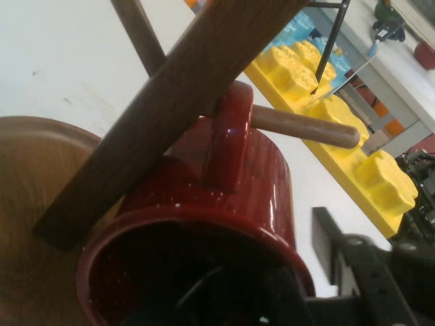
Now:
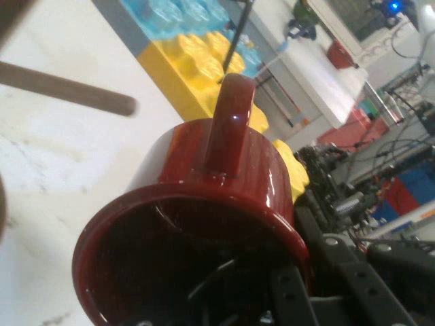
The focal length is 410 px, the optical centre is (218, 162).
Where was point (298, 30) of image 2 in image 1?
[385, 32]
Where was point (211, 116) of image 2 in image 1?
hidden
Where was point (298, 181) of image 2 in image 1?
[407, 194]
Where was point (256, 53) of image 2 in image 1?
[345, 59]
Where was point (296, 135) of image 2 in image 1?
[390, 143]
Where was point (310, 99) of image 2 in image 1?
[405, 104]
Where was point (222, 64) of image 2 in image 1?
[315, 73]
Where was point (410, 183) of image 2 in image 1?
out of view
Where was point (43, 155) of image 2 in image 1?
hidden
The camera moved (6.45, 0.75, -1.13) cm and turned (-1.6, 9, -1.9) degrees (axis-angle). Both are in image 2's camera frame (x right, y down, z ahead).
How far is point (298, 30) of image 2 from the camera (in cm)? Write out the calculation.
Match in image 1: (385, 32)
Lens distortion: small
Without the rotation = (385, 32) rotated by (1.6, -9, 1.9) degrees = (319, 30)
Shift in x = 319 - 298 = 21 px
Pixels from centre = 319 - 218 = 101 px
Depth = (focal length × move right - pixels from centre × move ahead) / shift = (410 × 6.45 - 101 × (-1.13)) / 21 = (2644.5 - (-114.13)) / 21 = 2758.63 / 21 = 131.4 cm
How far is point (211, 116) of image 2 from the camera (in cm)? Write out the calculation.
Match in image 1: hidden, so can't triangulate
Estimated depth ≈ 81.4 cm
